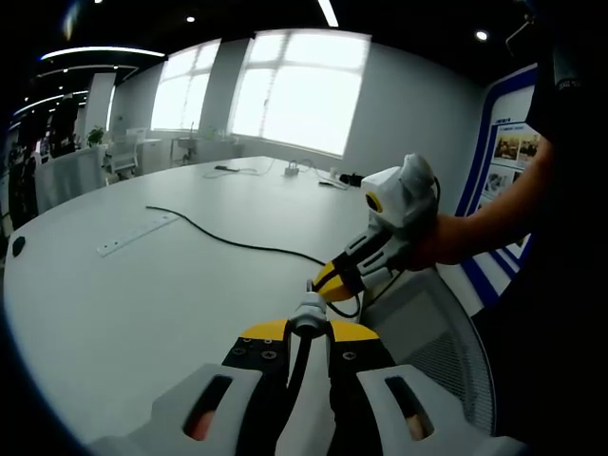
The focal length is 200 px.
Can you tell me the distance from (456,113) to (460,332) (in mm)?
2533

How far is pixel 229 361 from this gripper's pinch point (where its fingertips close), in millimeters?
62

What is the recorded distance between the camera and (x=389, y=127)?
1945 mm

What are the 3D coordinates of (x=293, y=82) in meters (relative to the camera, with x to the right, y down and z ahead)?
(-0.195, -1.981, 2.157)

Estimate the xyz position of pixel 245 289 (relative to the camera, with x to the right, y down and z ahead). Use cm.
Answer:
(-12.4, 11.7, 37.6)

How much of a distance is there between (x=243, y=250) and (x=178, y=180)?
68.8cm

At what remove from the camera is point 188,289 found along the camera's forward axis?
12.92 inches

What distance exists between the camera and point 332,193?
1.243 meters

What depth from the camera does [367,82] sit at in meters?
1.822

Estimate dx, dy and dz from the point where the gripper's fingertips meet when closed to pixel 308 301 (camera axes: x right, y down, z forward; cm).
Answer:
(-0.3, -1.1, 1.4)

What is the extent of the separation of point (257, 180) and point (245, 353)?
1.159 m

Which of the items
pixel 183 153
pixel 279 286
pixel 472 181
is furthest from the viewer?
pixel 183 153

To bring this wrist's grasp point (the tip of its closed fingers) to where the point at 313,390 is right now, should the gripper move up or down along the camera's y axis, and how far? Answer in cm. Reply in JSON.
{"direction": "down", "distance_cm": 16.8}

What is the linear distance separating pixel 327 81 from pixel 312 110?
1.502 ft

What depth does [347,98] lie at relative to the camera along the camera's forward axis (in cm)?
203.1

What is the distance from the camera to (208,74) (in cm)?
241.8

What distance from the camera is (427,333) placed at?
237 mm

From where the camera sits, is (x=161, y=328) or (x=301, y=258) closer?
(x=161, y=328)

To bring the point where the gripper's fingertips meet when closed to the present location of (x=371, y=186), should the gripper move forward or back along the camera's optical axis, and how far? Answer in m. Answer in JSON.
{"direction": "forward", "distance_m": 0.091}

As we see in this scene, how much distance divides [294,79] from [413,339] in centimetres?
291.0

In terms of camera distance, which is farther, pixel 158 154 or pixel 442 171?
pixel 158 154

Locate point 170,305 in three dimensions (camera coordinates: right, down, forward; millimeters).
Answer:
(-244, 133, 280)

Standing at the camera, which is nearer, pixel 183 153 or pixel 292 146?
pixel 292 146

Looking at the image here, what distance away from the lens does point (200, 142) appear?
1412 millimetres

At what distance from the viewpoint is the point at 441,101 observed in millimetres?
1579

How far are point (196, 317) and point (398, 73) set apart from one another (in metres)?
2.719

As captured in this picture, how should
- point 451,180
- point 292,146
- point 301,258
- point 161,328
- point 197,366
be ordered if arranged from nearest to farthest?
point 197,366, point 161,328, point 301,258, point 451,180, point 292,146
